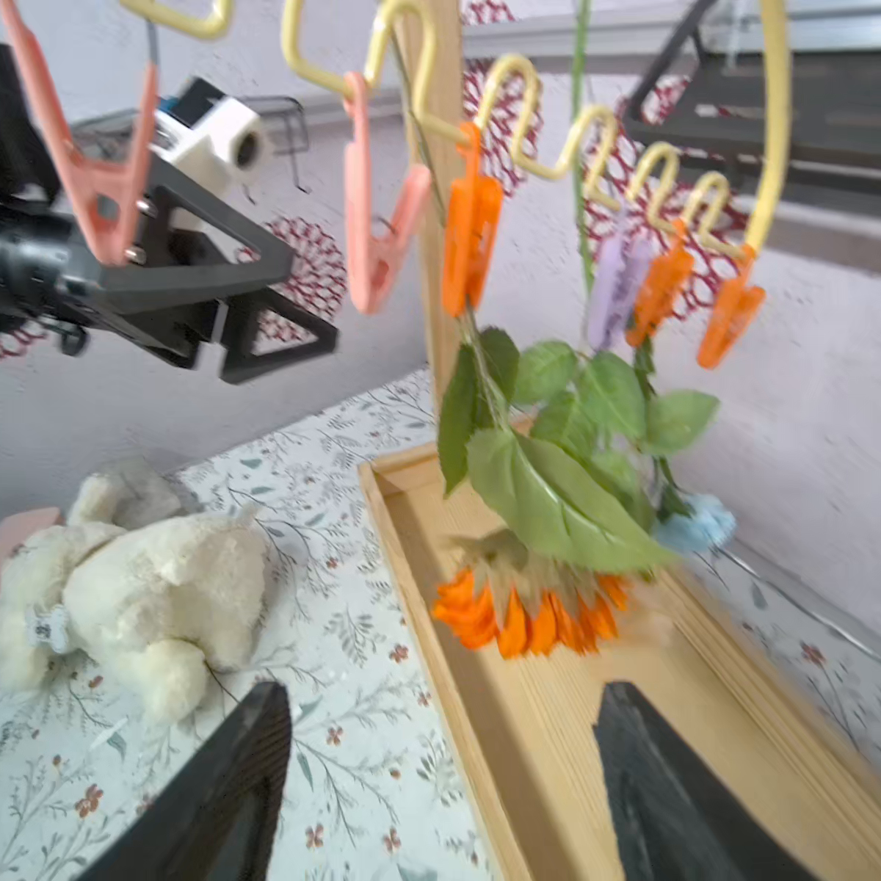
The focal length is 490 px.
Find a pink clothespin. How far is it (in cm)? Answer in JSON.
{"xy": [93, 178], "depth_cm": 14.4}
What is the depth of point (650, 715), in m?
0.082
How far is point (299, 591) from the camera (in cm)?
50.8
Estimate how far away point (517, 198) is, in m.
0.648
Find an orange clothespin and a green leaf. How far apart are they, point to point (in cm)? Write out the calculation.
Orange clothespin: at (475, 194), depth ≈ 20.6 cm
Green leaf: at (534, 484), depth ≈ 22.3 cm
Difference across the image ≈ 11.8 cm
Depth difference = 22.3 − 20.6 = 1.7 cm
Total distance = √(difference across the image² + depth difference²) = √(11.8² + 1.7²) = 11.9 cm
